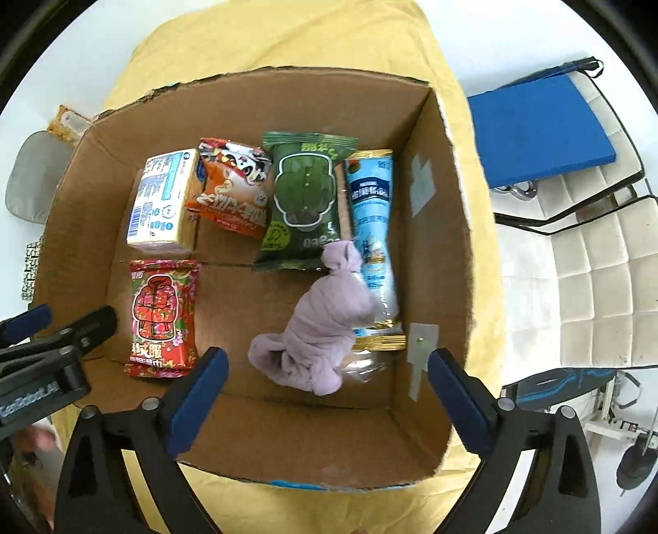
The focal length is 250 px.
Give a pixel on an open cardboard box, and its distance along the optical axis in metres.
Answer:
(436, 254), 0.146 metres

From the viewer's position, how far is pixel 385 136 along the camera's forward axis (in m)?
0.19

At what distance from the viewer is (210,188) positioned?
0.596 ft

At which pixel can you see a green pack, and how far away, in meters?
(304, 201), 0.172 meters

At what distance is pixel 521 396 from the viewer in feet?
2.39

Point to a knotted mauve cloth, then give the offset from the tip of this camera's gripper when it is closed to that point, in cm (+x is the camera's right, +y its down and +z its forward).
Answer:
(325, 328), offset (-0.3, -0.4, 2.8)

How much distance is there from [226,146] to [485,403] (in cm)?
24.5

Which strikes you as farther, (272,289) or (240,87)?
(272,289)

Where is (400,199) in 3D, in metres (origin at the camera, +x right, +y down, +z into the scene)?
(0.062, -0.066, 0.208)

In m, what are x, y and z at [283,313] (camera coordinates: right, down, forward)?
(-0.037, 0.030, 0.205)

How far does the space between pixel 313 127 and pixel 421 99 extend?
0.09m

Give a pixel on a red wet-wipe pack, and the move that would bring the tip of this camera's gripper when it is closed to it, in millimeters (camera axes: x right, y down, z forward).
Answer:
[162, 316], offset (-141, -3, 51)

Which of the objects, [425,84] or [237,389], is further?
[237,389]

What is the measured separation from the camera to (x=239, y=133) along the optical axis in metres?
0.19

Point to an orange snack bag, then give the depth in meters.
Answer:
(232,189), 0.181 meters

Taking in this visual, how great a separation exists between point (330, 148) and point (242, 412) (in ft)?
0.71

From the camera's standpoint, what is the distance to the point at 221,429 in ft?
0.46

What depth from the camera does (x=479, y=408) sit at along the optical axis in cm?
6.3

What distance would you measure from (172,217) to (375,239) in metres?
0.16

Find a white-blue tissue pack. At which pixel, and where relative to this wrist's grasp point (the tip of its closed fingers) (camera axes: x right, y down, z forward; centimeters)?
[162,201], offset (-14.0, -9.9, 4.6)

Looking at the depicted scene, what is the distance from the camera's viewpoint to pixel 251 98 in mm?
150

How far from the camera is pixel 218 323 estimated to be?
202 millimetres

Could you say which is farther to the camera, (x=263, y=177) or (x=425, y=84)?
(x=263, y=177)
